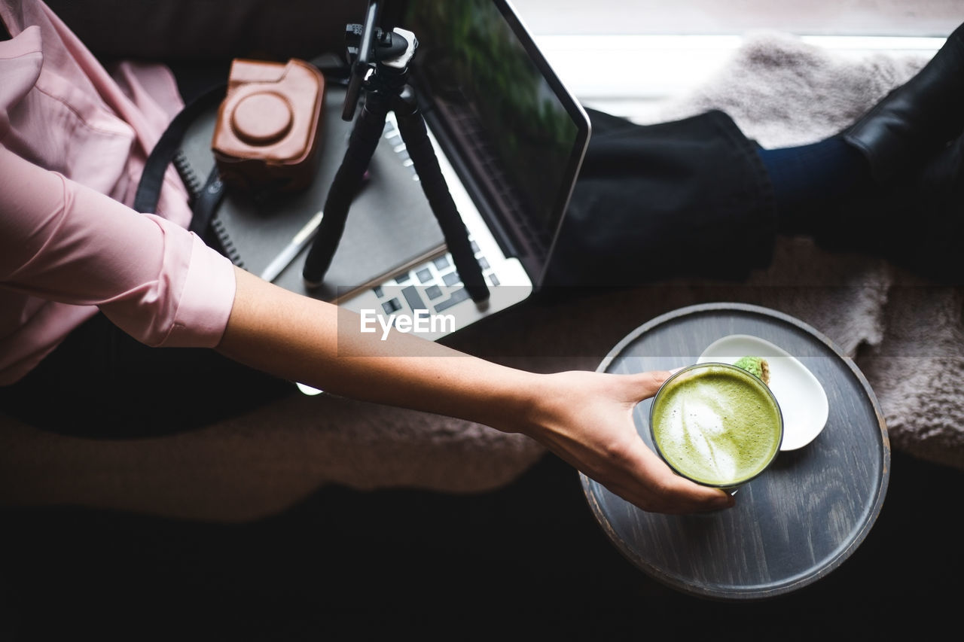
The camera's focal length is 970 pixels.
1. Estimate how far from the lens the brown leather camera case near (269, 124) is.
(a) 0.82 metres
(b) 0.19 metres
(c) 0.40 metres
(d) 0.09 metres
(a) 0.82 metres
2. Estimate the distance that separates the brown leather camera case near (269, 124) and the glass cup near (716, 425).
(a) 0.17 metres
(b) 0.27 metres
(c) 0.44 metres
(c) 0.44 metres
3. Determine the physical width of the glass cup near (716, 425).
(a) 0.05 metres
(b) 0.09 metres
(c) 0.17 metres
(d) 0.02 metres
(b) 0.09 metres
